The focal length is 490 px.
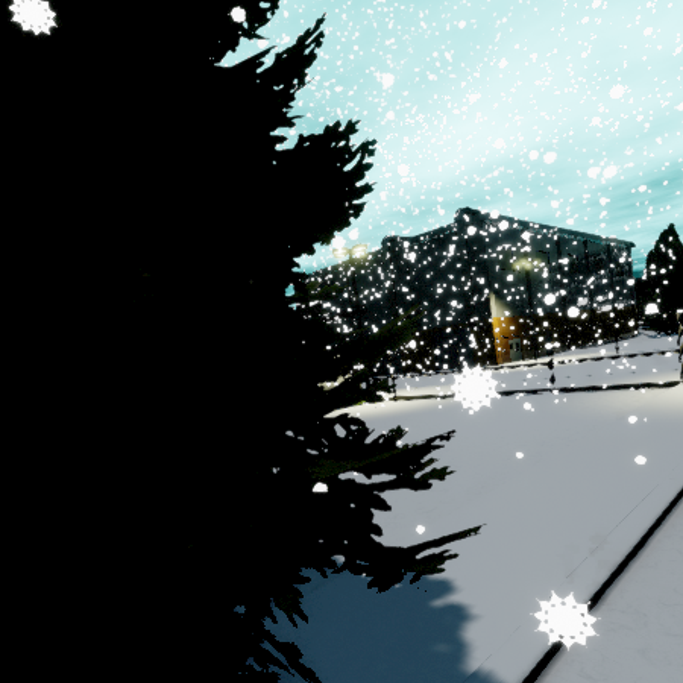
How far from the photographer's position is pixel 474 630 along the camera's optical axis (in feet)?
15.6

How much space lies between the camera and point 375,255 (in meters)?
62.0

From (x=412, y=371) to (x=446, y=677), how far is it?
5669 cm

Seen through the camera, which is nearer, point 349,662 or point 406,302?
point 349,662

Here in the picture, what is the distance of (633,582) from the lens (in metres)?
5.60

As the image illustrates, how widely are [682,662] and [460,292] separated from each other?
172ft

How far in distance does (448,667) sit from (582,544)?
10.7 ft

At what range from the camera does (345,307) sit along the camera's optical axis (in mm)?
66822

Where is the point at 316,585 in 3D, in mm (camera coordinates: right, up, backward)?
(-350, -3460, -6516)

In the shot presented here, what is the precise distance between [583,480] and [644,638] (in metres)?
5.06

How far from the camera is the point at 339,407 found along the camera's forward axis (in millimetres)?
30857

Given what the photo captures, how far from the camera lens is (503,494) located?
907 centimetres

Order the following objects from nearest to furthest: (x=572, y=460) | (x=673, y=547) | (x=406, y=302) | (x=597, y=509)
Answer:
(x=673, y=547) < (x=597, y=509) < (x=572, y=460) < (x=406, y=302)

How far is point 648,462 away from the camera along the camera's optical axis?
32.6 feet

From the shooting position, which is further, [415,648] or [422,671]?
[415,648]

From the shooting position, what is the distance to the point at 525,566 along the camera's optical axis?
601 cm

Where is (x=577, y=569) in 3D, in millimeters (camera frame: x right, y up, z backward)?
(2868, -2789, -5715)

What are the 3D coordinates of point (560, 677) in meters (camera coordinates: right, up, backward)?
(1.98, -3.03, -4.11)

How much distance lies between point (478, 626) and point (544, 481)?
5.37 m

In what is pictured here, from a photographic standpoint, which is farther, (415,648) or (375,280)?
(375,280)

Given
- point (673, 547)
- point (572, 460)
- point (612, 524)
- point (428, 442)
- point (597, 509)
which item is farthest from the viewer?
point (572, 460)

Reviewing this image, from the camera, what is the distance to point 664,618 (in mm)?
4821

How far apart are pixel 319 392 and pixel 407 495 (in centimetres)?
731
